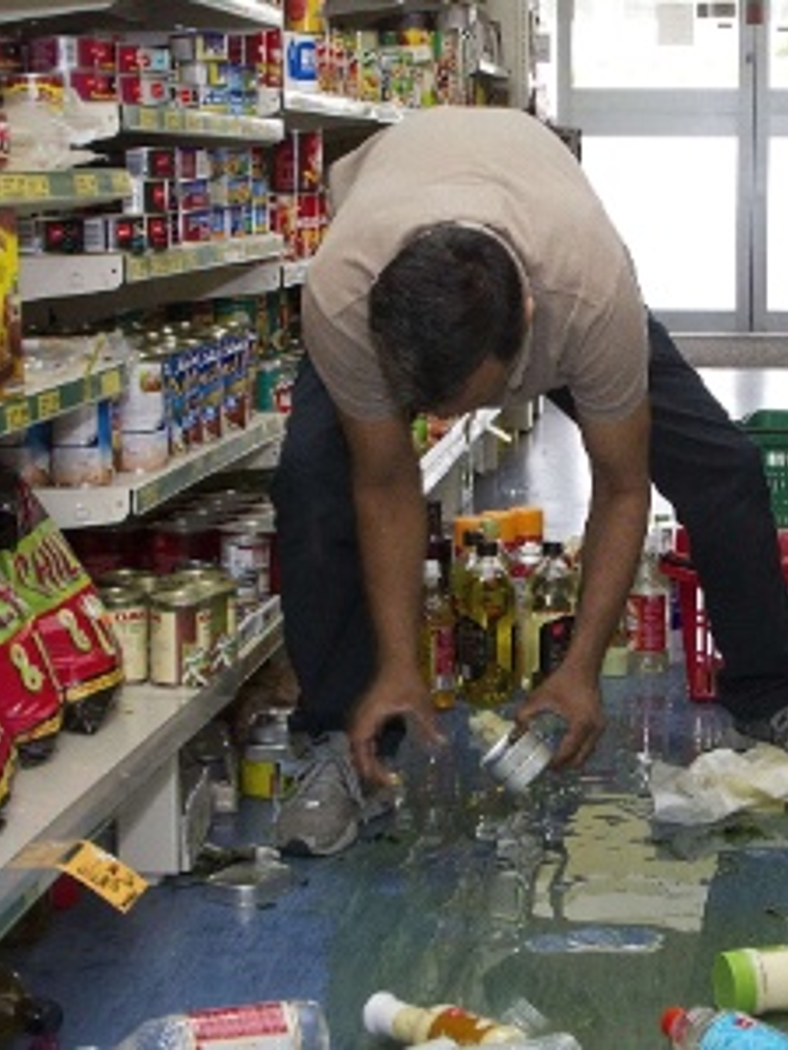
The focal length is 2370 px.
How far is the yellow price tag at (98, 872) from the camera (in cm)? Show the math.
Edges: (68, 851), (139, 900)
True size: about 12.1 cm
Apparent size = sqrt((139 - 68)^2 + (900 - 851)^2) = 86 px
Distance from the camera = focal length * true size / apparent size = 2370 * 12.1 / 86 = 333.5 cm
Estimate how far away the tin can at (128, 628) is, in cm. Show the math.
Edges: (119, 586), (144, 682)
True size: about 18.6 cm
Apparent size = sqrt((144 - 119)^2 + (682 - 586)^2) = 99 px
Distance from the camera = focal length * true size / apparent size = 2370 * 18.6 / 99 = 445.3 cm
